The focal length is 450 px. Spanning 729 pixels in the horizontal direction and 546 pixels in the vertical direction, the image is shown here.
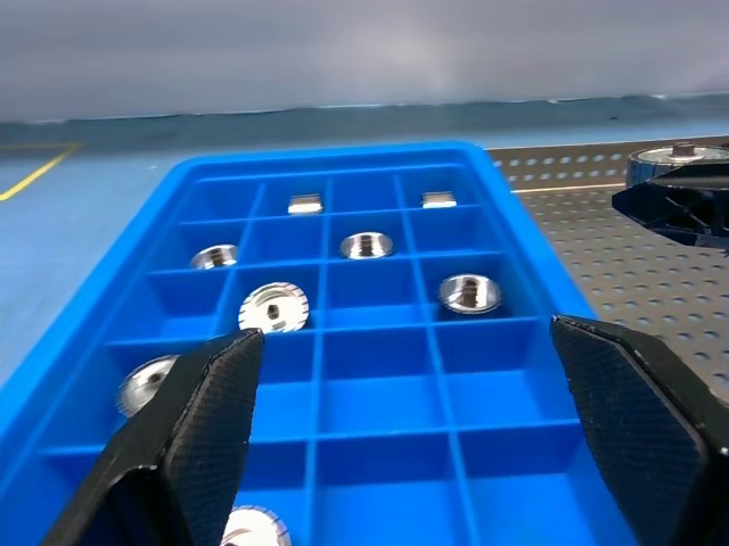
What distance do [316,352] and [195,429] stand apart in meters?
0.17

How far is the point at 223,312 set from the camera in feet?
0.84

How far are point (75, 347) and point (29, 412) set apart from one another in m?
0.04

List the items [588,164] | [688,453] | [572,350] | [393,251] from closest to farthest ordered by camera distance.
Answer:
[688,453] < [572,350] < [393,251] < [588,164]

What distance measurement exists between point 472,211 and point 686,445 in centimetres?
27.4

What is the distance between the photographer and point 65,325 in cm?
20.9

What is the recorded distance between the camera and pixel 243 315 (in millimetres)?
269

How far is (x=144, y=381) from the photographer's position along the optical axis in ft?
0.71

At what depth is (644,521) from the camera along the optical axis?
0.230ft

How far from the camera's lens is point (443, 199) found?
1.211 feet

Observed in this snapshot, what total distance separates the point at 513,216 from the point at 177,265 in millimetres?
227

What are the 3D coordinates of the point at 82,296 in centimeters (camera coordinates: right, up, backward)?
(-14.6, -1.1, -22.9)

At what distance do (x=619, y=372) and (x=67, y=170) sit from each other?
2.312 ft

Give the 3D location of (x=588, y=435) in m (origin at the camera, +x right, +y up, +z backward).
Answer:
(0.043, -0.031, -0.088)

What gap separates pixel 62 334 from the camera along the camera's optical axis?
0.20 m

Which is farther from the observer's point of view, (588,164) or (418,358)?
(588,164)

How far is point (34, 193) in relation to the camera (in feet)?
1.78

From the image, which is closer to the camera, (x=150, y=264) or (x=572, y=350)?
(x=572, y=350)

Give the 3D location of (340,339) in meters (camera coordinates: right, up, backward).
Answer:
(-0.014, -0.033, -0.234)

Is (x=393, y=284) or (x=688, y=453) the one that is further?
(x=393, y=284)

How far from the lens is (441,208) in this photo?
1.079 ft

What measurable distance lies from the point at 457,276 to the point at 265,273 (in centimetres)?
11.9

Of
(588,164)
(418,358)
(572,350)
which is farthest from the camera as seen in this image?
(588,164)
